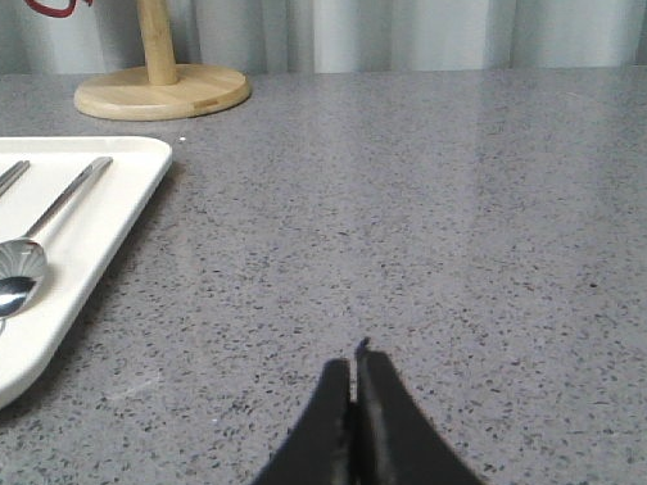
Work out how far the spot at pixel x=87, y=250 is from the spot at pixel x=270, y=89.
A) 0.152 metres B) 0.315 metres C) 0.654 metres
B)
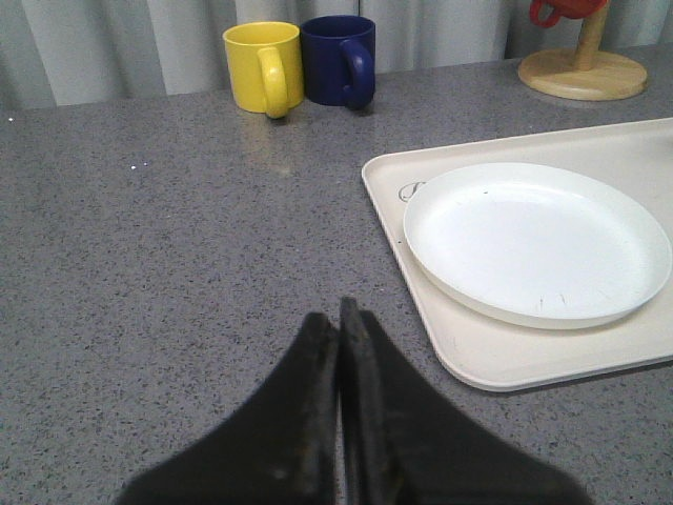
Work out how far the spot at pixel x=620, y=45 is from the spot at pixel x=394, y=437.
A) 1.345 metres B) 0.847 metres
B)
